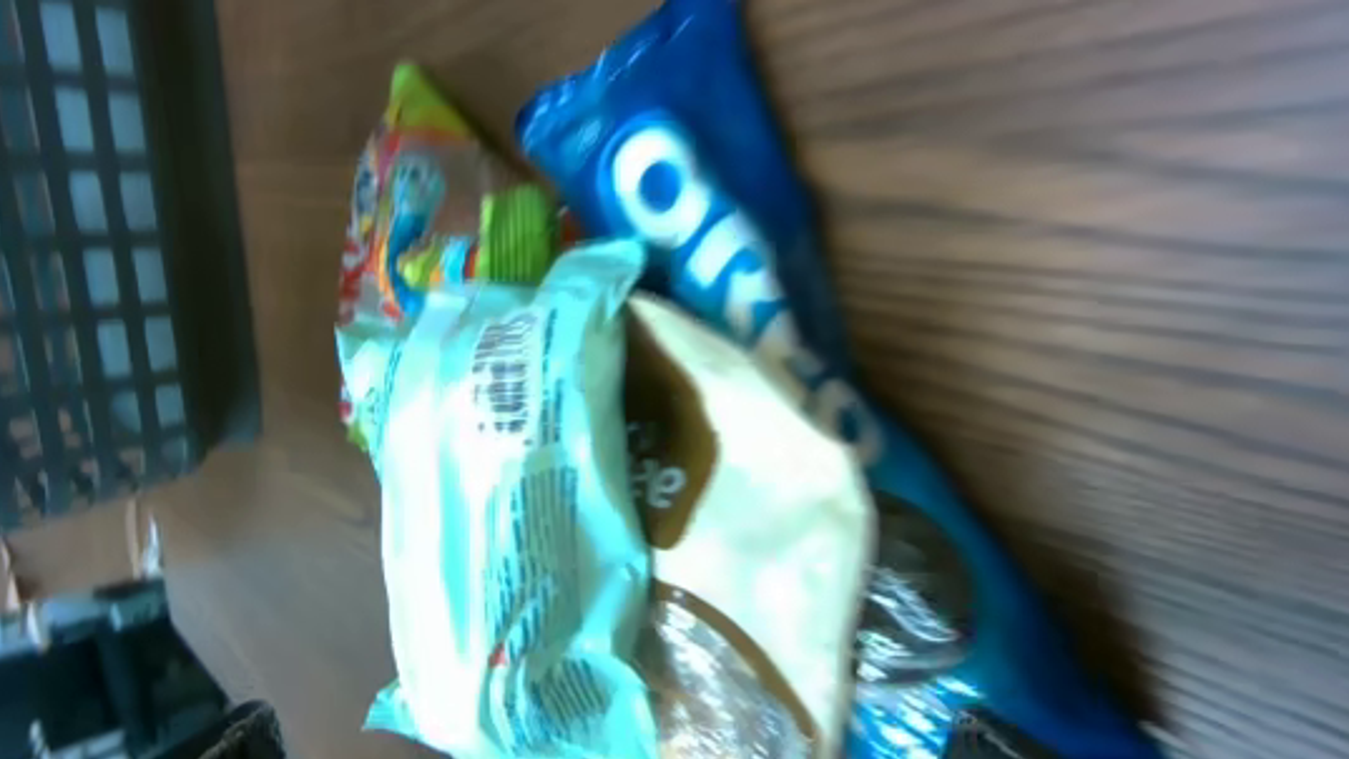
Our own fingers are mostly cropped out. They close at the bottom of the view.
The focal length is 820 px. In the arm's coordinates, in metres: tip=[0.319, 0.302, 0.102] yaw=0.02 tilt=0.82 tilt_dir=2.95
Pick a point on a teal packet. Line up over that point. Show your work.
Teal packet: pixel (516, 503)
Going straight down, the gripper lands at: (908, 570)
Offset right in the picture ≈ -0.063 m
Offset up in the picture ≈ 0.006 m
Picture right, in the arm's axes = (cos(yaw), sin(yaw)) = (cos(0.02), sin(0.02)) = (1.000, 0.020)
Picture up, in the arm's axes = (-sin(yaw), cos(yaw)) = (-0.020, 1.000)
Move = offset right × picture right + offset up × picture up = -0.063 × (1.000, 0.020) + 0.006 × (-0.020, 1.000) = (-0.063, 0.005) m
New position = tip + move = (0.319, 0.302) + (-0.063, 0.005) = (0.256, 0.307) m
Distance to move = √((-0.063)² + 0.005²) = 0.063 m
Lined up before moving (within 0.02 m)? 0.063 ≥ 0.02, so no
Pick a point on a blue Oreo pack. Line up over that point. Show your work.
Blue Oreo pack: pixel (689, 174)
Going straight down, the gripper lands at: (908, 570)
Offset right in the picture ≈ -0.057 m
Offset up in the picture ≈ 0.069 m
Picture right, in the arm's axes = (cos(yaw), sin(yaw)) = (cos(0.02), sin(0.02)) = (1.000, 0.020)
Picture up, in the arm's axes = (-sin(yaw), cos(yaw)) = (-0.020, 1.000)
Move = offset right × picture right + offset up × picture up = -0.057 × (1.000, 0.020) + 0.069 × (-0.020, 1.000) = (-0.058, 0.068) m
New position = tip + move = (0.319, 0.302) + (-0.058, 0.068) = (0.261, 0.370) m
Distance to move = √((-0.058)² + 0.068²) = 0.089 m
Lined up before moving (within 0.02 m)? 0.089 ≥ 0.02, so no
